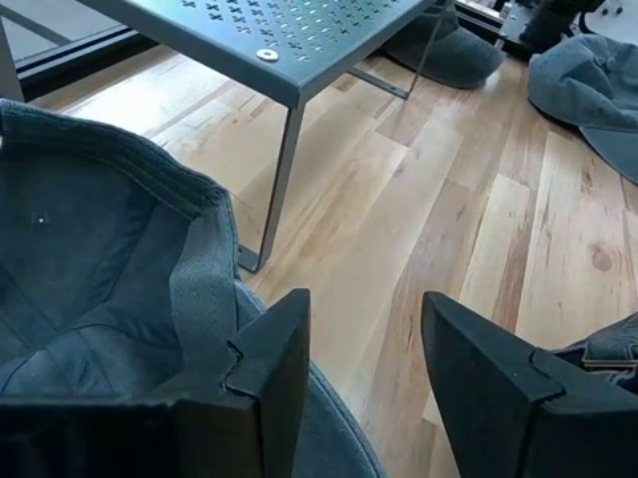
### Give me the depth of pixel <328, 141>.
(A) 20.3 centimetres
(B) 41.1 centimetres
B

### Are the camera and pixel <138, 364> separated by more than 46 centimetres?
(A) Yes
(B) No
B

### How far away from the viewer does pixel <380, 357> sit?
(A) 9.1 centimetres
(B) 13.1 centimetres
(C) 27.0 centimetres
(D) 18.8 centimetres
C

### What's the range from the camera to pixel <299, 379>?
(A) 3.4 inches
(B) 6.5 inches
A

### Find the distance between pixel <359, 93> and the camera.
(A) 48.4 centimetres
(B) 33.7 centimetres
A

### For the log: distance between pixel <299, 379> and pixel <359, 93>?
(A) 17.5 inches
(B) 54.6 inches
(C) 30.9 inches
A

